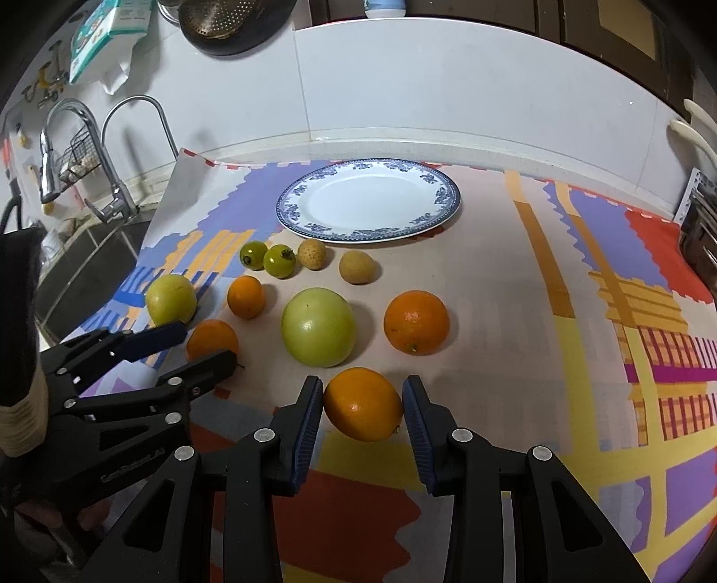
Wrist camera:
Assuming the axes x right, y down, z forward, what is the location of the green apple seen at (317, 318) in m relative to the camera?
(-0.025, 0.006, 0.155)
